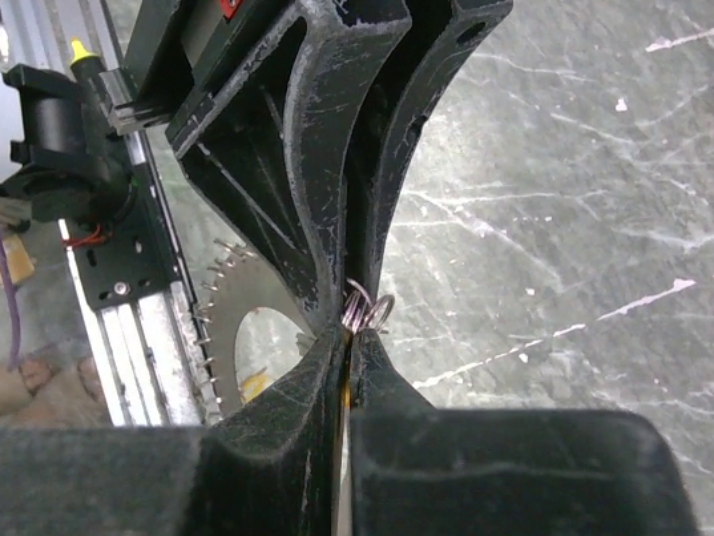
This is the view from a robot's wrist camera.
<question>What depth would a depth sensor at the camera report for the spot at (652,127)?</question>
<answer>49.0 centimeters</answer>
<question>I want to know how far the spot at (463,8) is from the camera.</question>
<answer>10.9 centimeters</answer>
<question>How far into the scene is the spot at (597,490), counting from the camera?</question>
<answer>3.7 centimeters</answer>
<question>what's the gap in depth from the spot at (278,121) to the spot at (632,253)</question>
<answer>34.2 centimeters</answer>
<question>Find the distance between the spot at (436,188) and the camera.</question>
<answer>48.0 centimeters</answer>
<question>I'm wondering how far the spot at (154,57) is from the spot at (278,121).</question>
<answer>3.5 centimeters</answer>
